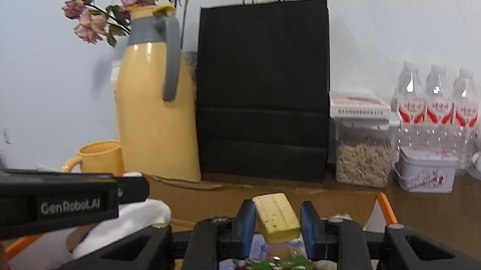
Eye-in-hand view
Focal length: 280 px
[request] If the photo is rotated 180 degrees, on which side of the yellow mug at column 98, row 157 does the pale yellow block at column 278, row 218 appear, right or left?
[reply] Left
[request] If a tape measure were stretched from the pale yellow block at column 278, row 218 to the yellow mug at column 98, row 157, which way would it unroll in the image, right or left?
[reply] Left
